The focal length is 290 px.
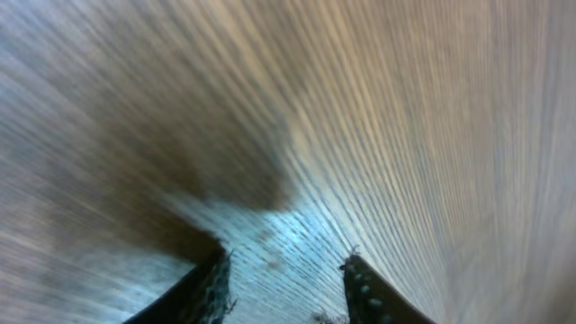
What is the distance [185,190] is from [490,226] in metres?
0.222

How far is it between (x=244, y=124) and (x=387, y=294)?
0.182ft

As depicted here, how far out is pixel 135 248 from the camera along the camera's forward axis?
81 millimetres

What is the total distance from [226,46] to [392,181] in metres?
0.090

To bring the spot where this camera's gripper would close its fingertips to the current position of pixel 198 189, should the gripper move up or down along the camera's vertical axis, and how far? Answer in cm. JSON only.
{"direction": "up", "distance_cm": 2.6}

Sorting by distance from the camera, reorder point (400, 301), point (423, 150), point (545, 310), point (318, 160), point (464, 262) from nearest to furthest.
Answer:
point (400, 301)
point (318, 160)
point (423, 150)
point (464, 262)
point (545, 310)

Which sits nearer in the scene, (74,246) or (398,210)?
(74,246)

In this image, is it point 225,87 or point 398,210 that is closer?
point 225,87

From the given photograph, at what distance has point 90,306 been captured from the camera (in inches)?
3.19

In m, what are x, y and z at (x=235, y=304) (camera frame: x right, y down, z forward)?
(-0.020, 0.054, 0.110)

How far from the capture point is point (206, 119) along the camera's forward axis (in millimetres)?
75

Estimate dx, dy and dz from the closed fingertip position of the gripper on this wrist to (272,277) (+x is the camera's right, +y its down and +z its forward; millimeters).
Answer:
(-5, 11, 19)

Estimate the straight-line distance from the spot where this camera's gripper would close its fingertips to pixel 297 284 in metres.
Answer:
0.034

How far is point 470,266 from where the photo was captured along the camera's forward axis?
225mm

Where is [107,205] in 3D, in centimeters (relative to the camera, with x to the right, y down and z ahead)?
(-4.5, 1.1, 7.2)

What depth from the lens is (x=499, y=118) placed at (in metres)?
0.151

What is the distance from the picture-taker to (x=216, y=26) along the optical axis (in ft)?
0.221

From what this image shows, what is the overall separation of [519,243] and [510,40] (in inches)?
8.72

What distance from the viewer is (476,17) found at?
11.0 cm

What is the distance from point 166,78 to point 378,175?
87 millimetres

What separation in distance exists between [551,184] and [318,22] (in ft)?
0.891

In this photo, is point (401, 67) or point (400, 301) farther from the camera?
point (401, 67)

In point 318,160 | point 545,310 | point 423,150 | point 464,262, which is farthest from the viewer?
point 545,310

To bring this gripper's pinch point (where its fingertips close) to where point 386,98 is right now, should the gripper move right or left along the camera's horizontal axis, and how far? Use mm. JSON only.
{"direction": "right", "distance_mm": 36}

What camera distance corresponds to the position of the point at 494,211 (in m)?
0.201

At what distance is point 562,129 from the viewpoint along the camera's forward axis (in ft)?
0.657

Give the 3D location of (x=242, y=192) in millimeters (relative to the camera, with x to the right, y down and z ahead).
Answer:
(-14, 9, 90)
